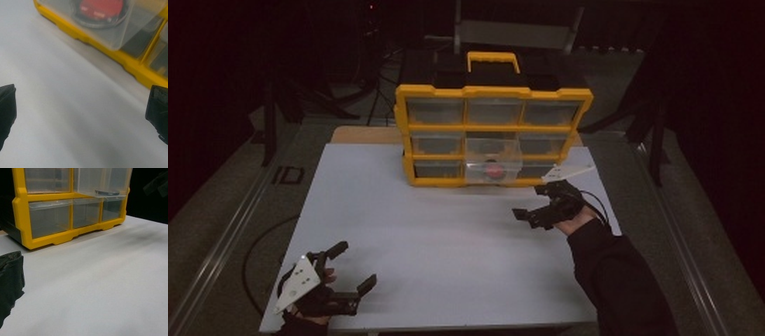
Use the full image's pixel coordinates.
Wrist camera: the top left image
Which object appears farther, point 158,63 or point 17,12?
point 17,12

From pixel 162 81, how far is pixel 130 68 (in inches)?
1.87

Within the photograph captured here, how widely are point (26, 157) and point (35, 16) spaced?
0.295 m

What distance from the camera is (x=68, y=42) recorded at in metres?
0.298

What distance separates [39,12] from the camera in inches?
13.62

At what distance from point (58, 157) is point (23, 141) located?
54 millimetres

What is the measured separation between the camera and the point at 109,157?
199 millimetres

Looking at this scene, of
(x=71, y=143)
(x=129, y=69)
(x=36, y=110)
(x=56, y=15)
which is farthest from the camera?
(x=56, y=15)

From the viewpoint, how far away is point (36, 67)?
0.268 m

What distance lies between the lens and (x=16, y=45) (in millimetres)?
294

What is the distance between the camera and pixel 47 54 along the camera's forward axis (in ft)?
0.930

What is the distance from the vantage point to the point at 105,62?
0.275 metres

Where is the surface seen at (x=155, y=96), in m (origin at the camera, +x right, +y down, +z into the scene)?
(0.038, 0.007, 0.086)

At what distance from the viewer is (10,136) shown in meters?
0.206

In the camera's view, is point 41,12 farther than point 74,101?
Yes

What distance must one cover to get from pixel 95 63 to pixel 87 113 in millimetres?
92

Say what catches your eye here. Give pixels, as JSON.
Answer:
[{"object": "pulled-out drawer", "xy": [108, 21]}]

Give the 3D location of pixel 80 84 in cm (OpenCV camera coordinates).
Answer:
(-0.6, 0.1, 25.2)
